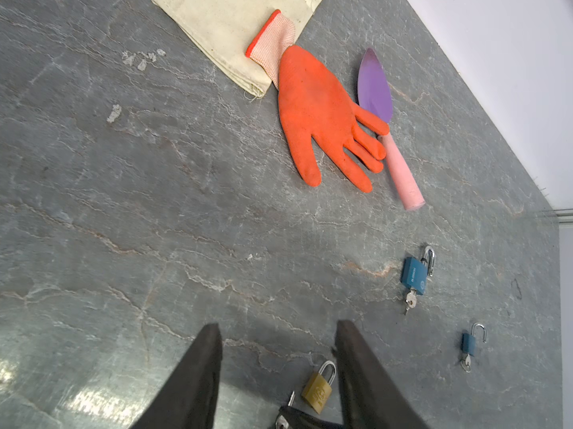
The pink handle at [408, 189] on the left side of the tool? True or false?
False
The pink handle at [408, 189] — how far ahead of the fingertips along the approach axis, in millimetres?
242 millimetres or so.
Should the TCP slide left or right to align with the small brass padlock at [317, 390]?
The small brass padlock at [317, 390]? right.
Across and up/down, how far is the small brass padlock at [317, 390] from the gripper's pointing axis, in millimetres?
Move the gripper 44 millimetres right and 188 millimetres down.
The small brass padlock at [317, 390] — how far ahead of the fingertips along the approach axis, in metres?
0.085 metres forward.
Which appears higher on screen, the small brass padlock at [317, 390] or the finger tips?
In the frame, the finger tips appear higher than the small brass padlock at [317, 390].
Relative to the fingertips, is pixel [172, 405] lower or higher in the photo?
In the photo, pixel [172, 405] appears lower than the fingertips.
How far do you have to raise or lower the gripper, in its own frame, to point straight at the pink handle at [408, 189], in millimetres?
The TCP, moving up or down in the gripper's frame to center on the pink handle at [408, 189], needs to go 69 millimetres down.
